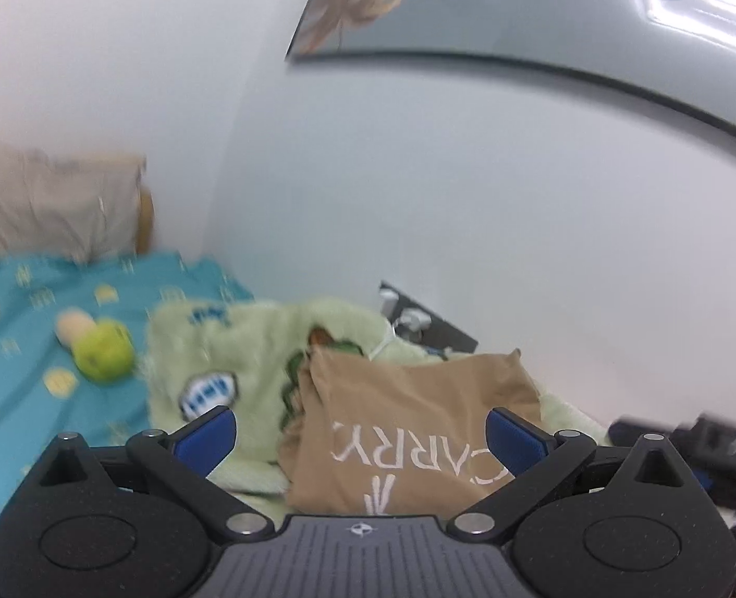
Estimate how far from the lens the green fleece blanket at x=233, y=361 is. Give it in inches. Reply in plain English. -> From the viewpoint of this photo, the green fleece blanket at x=233, y=361 is 18.4 inches away.
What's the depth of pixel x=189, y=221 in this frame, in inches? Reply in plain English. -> In camera coordinates, pixel x=189, y=221 has a depth of 54.4 inches.
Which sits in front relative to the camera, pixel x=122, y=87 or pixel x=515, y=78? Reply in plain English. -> When pixel x=122, y=87 and pixel x=515, y=78 are compared by distance to the camera, the closer is pixel x=515, y=78.
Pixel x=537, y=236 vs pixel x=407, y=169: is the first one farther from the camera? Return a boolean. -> false
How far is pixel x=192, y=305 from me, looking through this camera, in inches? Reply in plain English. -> Seen from the camera, pixel x=192, y=305 lies at a depth of 20.3 inches.
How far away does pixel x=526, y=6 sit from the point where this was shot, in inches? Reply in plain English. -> In camera coordinates, pixel x=526, y=6 has a depth of 21.4 inches.
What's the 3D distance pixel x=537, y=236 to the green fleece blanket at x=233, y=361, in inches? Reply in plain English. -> The straight-line distance between pixel x=537, y=236 and the green fleece blanket at x=233, y=361 is 19.8 inches.
